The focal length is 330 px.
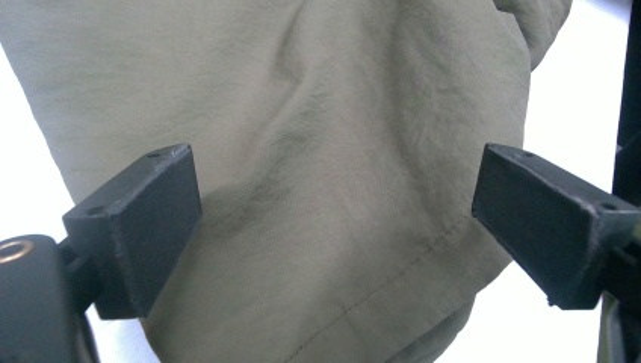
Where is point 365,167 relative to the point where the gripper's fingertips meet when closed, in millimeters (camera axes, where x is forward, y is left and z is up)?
(35, -14, 2)

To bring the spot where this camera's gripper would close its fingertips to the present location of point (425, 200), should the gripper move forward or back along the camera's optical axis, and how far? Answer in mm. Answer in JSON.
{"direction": "forward", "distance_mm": 28}

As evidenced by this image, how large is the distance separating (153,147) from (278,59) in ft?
0.277

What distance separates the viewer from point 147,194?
0.231ft

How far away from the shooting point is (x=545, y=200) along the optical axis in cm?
7.3

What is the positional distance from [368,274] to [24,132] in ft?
0.448

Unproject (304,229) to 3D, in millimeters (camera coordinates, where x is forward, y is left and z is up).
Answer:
(115, 6, -16)

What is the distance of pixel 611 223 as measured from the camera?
0.061 meters

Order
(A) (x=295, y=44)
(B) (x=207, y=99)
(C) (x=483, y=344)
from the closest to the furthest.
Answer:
(C) (x=483, y=344), (B) (x=207, y=99), (A) (x=295, y=44)

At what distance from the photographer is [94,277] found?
0.062 meters

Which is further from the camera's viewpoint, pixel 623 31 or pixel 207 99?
pixel 623 31

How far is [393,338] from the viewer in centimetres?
10.0

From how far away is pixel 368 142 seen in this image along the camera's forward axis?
6.01 inches

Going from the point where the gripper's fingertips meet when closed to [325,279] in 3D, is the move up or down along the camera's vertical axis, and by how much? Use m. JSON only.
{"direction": "down", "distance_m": 0.035}

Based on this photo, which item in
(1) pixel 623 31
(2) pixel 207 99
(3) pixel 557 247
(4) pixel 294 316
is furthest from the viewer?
(1) pixel 623 31

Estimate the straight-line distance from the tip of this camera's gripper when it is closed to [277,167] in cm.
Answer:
3.1

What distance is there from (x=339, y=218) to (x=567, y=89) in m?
0.199

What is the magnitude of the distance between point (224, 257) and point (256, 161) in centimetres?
4.0

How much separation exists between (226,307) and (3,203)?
0.279 feet

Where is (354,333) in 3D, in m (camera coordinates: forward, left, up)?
(0.099, -0.010, -0.046)

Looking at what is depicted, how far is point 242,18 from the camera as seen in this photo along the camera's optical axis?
0.580 feet

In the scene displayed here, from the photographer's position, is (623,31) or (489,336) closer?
(489,336)

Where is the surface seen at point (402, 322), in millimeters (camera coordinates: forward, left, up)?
(102, -26, -44)

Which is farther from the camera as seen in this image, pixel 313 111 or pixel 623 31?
pixel 623 31

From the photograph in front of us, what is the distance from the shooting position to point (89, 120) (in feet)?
0.386

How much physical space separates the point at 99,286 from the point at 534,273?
0.094 meters

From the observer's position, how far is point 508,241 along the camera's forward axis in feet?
0.281
